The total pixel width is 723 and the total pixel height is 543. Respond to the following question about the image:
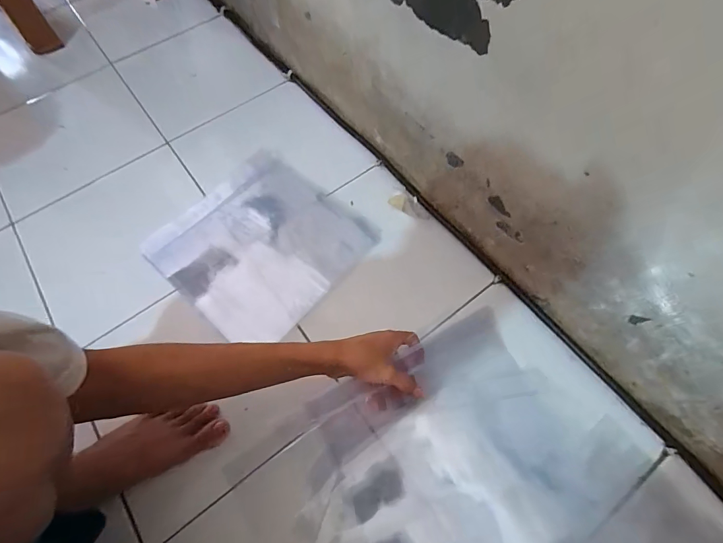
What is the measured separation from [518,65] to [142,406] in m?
0.517

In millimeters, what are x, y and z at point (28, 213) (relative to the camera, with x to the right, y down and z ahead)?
(-594, -104, 672)

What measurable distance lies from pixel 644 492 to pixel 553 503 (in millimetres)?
110

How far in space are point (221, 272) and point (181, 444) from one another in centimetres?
24.9

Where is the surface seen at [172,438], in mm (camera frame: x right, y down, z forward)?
(-244, 215, 487)

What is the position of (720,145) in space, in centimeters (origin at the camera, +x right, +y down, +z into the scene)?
(25.3, -8.9, 26.6)

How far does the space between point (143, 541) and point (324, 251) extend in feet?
1.447

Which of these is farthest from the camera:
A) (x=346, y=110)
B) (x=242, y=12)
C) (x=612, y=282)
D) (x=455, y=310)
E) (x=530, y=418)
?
(x=242, y=12)

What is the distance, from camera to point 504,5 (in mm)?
335

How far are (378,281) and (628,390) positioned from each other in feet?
1.194

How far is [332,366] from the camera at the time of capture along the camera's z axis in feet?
1.426

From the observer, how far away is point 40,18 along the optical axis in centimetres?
81.7

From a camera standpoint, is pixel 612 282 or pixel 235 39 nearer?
pixel 612 282

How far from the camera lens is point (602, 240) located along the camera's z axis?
392 mm

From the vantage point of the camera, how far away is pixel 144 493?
0.470 meters

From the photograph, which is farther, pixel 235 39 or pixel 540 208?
pixel 235 39

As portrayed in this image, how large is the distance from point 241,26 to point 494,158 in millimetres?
714

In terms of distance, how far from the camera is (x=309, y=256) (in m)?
0.617

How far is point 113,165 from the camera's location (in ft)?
2.350

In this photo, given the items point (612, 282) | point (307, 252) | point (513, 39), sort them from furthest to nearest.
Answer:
point (307, 252) > point (612, 282) > point (513, 39)

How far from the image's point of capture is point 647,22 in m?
0.301

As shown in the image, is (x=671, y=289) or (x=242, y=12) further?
(x=242, y=12)

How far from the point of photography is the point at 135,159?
722 mm
